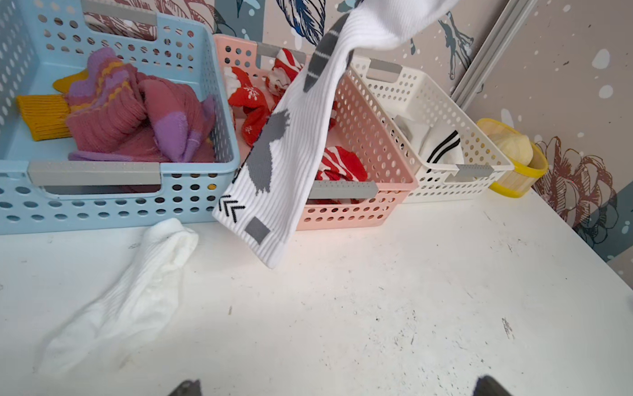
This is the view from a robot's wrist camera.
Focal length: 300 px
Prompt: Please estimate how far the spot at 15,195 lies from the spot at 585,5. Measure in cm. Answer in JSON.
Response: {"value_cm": 93.4}

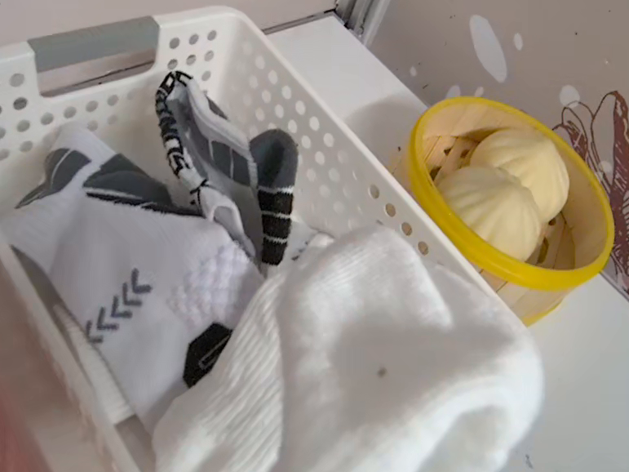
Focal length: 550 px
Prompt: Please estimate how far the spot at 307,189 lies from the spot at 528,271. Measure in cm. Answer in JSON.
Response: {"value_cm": 15.3}

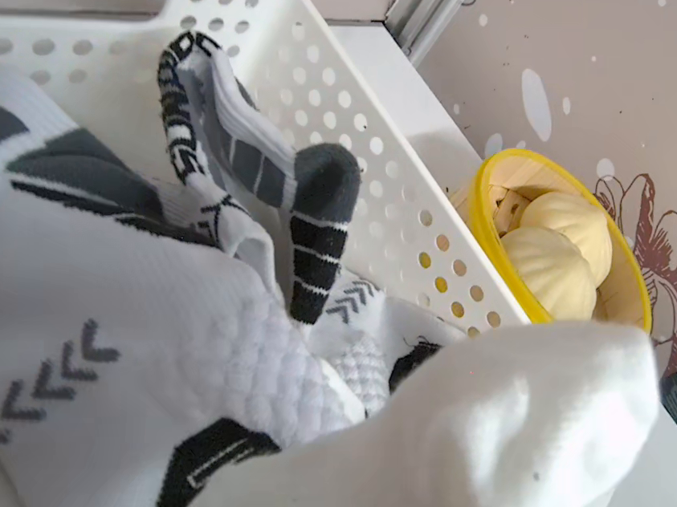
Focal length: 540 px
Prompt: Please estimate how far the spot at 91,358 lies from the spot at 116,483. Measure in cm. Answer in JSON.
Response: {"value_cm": 3.5}

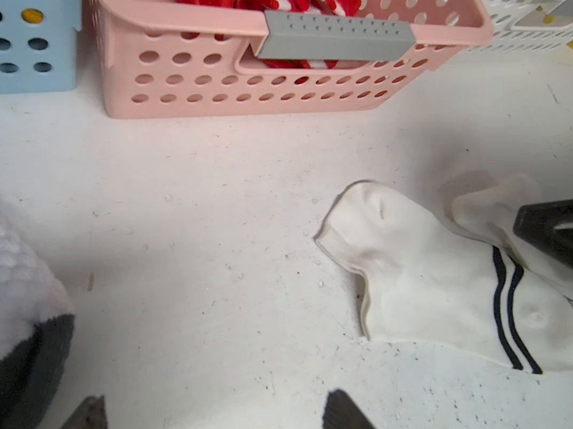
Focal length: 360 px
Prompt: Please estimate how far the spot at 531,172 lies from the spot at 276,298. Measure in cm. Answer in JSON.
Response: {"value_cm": 26.7}

